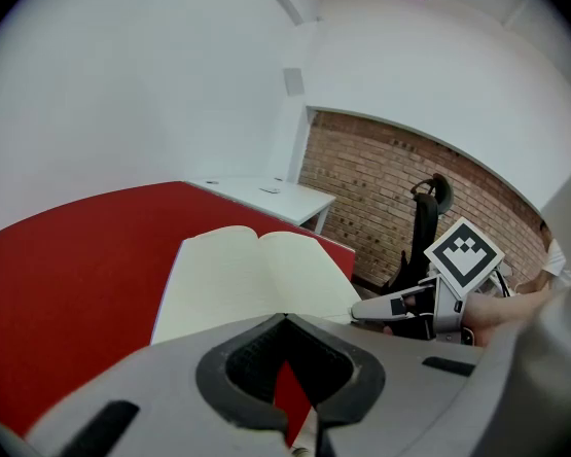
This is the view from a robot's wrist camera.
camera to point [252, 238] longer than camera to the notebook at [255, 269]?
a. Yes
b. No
a
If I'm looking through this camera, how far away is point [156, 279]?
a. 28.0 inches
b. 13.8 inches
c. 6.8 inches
c
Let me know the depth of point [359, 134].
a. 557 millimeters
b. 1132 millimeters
b
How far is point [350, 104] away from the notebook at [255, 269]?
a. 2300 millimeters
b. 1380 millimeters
b
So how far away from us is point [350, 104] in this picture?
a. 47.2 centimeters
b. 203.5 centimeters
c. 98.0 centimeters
c
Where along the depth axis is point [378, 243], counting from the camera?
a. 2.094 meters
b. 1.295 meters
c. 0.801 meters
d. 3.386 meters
b
